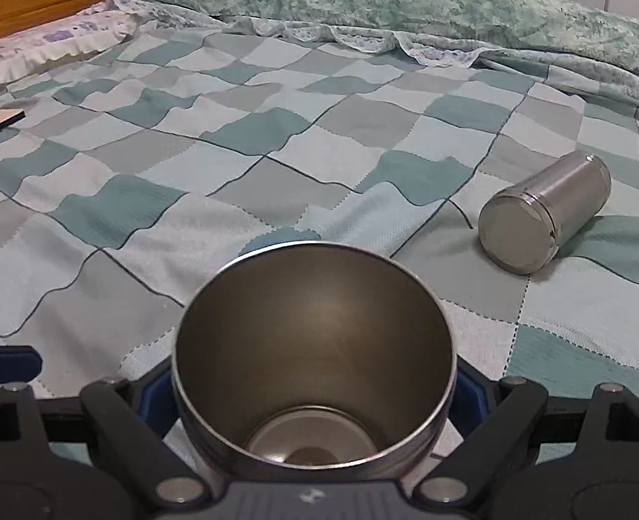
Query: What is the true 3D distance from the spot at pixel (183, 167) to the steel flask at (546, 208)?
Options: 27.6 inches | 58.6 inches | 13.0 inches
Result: 13.0 inches
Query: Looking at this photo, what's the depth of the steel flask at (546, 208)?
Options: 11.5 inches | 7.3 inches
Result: 11.5 inches
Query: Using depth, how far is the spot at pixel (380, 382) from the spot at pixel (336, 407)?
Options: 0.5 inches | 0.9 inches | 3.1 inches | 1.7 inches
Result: 0.9 inches
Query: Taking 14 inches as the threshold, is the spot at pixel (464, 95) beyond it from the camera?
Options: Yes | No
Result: Yes
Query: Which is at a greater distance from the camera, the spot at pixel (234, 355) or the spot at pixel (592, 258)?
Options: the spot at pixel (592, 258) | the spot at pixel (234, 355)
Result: the spot at pixel (592, 258)
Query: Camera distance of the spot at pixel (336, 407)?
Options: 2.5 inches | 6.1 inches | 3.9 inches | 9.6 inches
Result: 6.1 inches
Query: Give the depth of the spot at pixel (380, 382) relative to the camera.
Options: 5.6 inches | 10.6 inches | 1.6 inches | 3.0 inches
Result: 5.6 inches
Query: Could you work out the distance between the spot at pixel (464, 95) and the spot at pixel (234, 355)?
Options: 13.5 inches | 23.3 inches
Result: 23.3 inches
